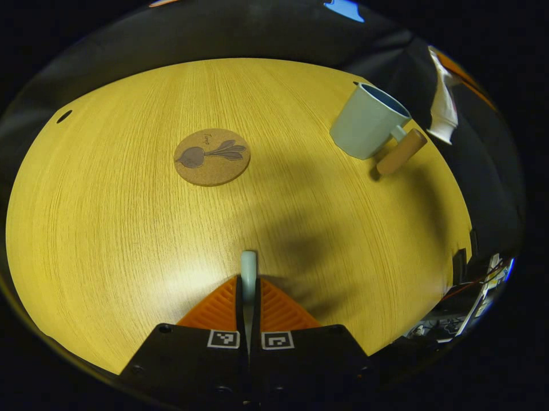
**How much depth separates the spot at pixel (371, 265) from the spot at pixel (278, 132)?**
The difference in camera distance, the spot at pixel (278, 132) minus the spot at pixel (371, 265), is 4.2 centimetres.

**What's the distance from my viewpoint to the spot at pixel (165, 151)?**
The spot at pixel (165, 151) lies at roughly 17.2 centimetres from the camera.

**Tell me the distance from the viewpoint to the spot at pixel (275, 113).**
In this image, the depth of the spot at pixel (275, 113) is roughly 23.3 centimetres.

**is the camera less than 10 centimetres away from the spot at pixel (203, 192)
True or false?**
false

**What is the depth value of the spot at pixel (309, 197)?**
The spot at pixel (309, 197) appears at a camera distance of 18.5 centimetres.

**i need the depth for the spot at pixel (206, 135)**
The scene depth at the spot at pixel (206, 135) is 18.4 centimetres.

